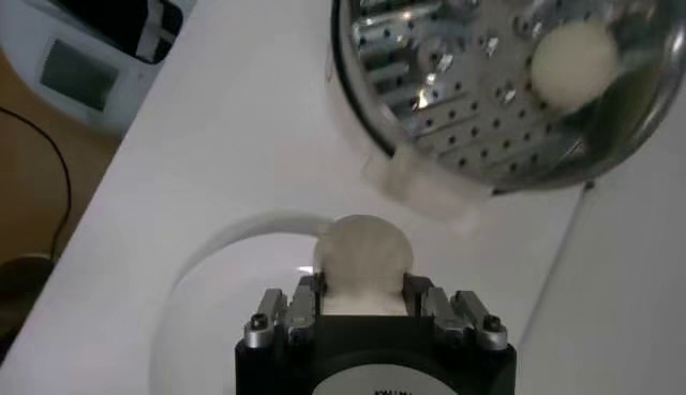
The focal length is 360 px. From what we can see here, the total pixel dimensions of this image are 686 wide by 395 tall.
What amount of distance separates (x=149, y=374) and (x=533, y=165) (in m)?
0.476

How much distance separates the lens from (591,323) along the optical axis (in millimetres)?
502

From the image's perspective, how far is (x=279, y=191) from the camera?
18.04 inches

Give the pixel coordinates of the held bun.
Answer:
[362,257]

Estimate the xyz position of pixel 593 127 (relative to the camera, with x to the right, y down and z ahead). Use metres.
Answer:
(0.241, -0.073, 0.345)

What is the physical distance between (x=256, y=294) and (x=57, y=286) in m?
0.232

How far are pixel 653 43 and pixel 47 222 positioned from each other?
4.631 ft

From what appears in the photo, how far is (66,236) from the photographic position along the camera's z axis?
1073 mm

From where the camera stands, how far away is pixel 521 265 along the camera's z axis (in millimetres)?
505

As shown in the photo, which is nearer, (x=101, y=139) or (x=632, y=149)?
(x=632, y=149)

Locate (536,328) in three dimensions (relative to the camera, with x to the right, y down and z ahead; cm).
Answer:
(27.2, 18.2, 50.6)

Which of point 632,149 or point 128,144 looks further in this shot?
point 128,144

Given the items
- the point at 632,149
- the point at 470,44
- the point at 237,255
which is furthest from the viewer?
the point at 237,255

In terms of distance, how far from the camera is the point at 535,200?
20.07 inches

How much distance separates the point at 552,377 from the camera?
1.631 ft

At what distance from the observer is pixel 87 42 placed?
2.924 ft

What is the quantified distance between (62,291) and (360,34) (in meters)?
0.445

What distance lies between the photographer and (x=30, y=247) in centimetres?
105.7
